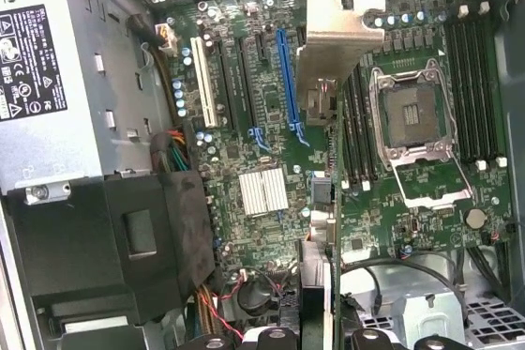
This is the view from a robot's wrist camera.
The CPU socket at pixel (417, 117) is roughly 7.9 cm across.
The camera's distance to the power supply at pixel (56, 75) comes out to 22.6 cm.
